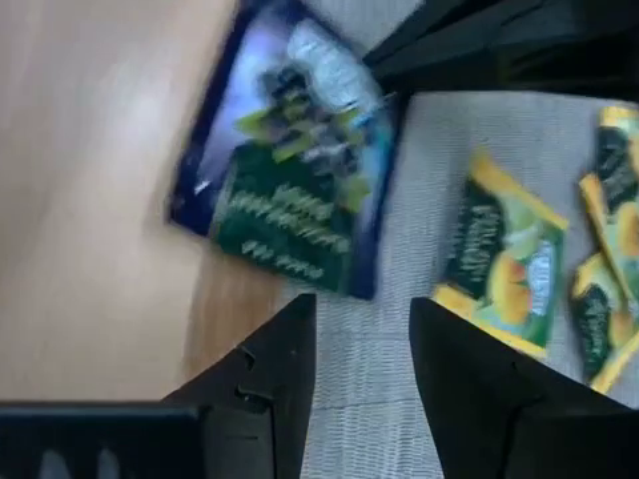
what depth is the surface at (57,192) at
The estimated depth of the surface at (57,192) from the camera is 9.0 centimetres.
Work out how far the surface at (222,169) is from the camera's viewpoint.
The camera depth at the surface at (222,169) is 10.9 centimetres.
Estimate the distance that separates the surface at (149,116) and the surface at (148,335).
The estimated distance from the surface at (148,335) to the surface at (149,116) is 5.0 centimetres.
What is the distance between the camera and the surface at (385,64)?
The photo places the surface at (385,64) at a depth of 12.9 centimetres.
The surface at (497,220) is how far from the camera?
The surface at (497,220) lies at roughly 16.6 centimetres from the camera.
